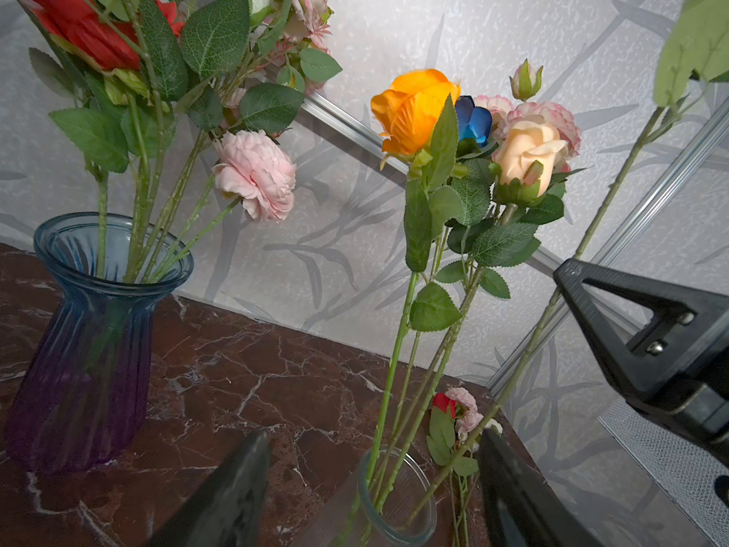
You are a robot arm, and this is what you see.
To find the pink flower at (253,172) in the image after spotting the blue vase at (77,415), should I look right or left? right
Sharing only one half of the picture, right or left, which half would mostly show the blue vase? left
